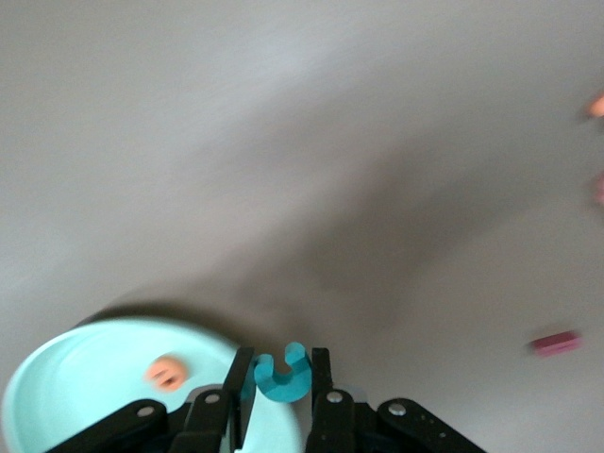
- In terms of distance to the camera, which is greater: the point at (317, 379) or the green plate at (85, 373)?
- The green plate at (85, 373) is farther.
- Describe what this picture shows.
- A black robot gripper holds a small curved blue piece near a round dish on a plain grey surface, with a few other small colourful pieces lying around.
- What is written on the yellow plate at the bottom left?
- The plate is light turquoise, not yellow, and no writing can be seen on it.
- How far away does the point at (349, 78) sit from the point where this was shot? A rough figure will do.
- Approximately 0.19 m.
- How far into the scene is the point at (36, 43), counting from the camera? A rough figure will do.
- The point at (36, 43) sits about 0.19 m away.
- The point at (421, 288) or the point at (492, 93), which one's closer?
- That would be the point at (492, 93).
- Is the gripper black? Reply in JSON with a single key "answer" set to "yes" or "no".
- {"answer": "yes"}
